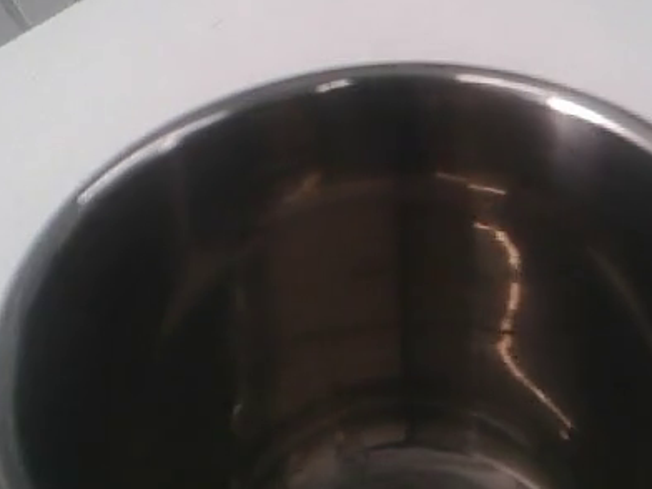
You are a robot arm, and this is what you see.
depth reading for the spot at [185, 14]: 43.9 cm
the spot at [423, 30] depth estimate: 39.0 cm
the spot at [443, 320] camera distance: 12.0 cm
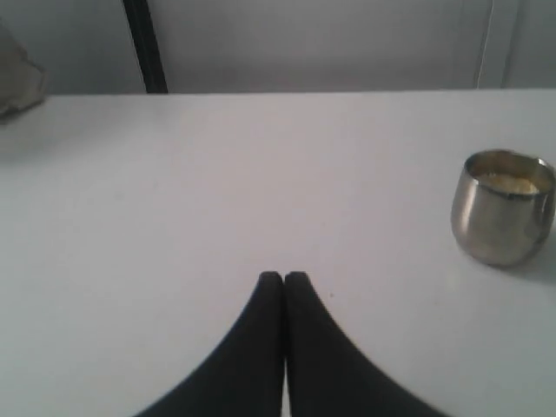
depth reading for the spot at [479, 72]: 102.0 cm
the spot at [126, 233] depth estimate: 42.2 cm
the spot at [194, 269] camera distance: 37.2 cm
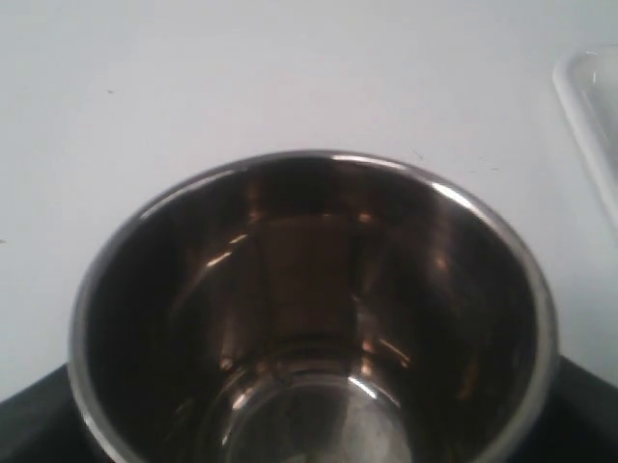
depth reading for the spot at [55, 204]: 18.0 cm
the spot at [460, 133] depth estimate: 20.9 cm
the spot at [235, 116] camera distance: 21.6 cm
